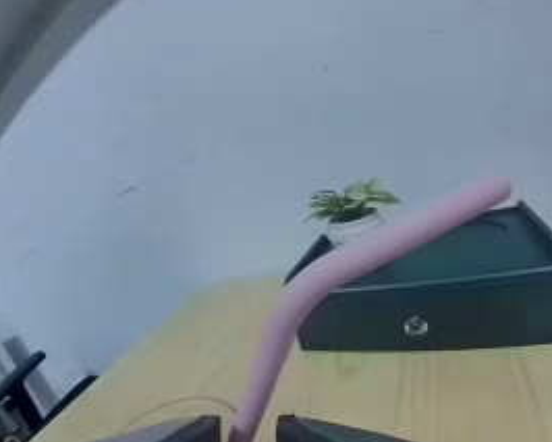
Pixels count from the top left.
[INFO] the spot at pixel (235, 179) depth estimate: 0.532 metres
[INFO] camera range to the spot at pixel (478, 7): 0.339 metres
[INFO] the spot at pixel (125, 113) z distance from camera: 0.573 metres
[INFO] est. distance the spot at pixel (106, 169) to the spot at pixel (235, 179): 0.315 metres
[INFO] distance from camera to the spot at pixel (106, 169): 0.631 metres
[INFO] estimated depth of the spot at pixel (436, 63): 0.381 metres
[INFO] the spot at pixel (61, 179) depth from viewpoint: 0.700 metres
